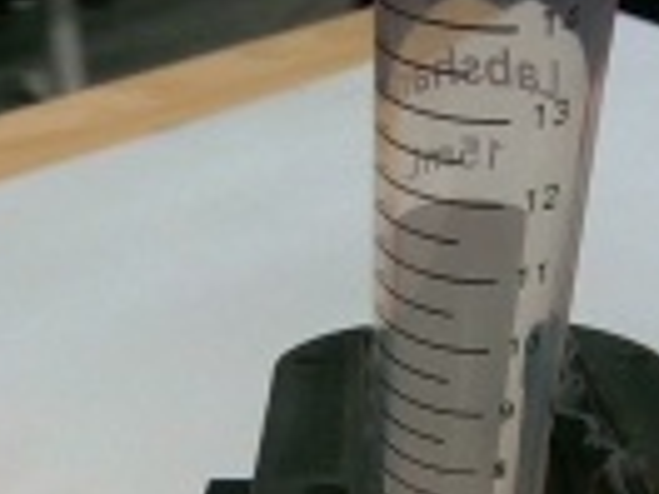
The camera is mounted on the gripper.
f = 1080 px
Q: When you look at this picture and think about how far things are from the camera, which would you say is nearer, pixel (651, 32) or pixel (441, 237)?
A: pixel (441, 237)
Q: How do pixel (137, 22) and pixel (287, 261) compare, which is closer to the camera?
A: pixel (287, 261)
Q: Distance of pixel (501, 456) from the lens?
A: approximately 81 millimeters
